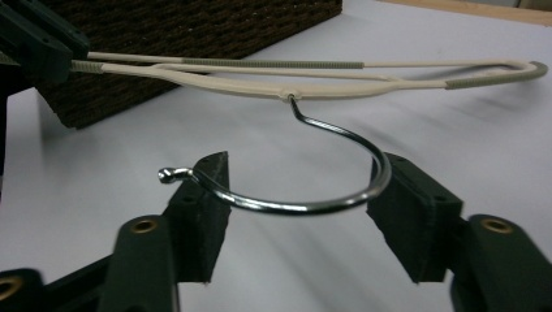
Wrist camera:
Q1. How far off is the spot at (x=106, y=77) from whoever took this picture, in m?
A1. 0.274

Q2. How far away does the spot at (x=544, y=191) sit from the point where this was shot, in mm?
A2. 152

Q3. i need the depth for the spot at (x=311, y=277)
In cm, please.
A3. 14.1

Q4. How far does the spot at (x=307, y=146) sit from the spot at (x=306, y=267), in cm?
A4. 9.3

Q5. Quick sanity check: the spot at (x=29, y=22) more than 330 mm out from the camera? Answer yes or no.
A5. No

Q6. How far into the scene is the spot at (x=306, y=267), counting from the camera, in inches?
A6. 5.7

